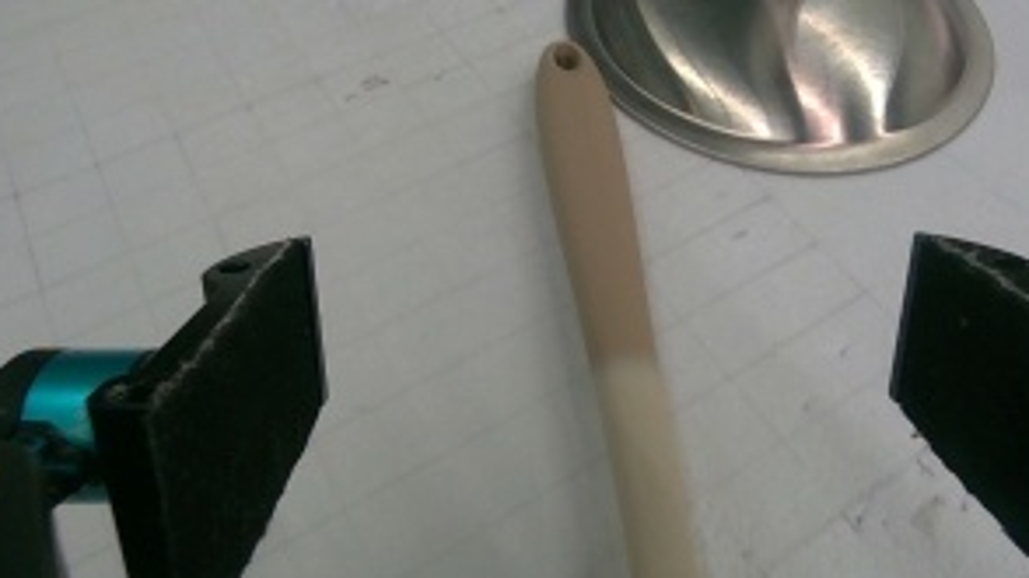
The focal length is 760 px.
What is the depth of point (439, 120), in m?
0.239
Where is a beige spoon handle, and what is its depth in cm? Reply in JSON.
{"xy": [575, 138], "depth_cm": 21.6}
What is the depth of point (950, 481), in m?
0.171
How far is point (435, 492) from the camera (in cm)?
17.1
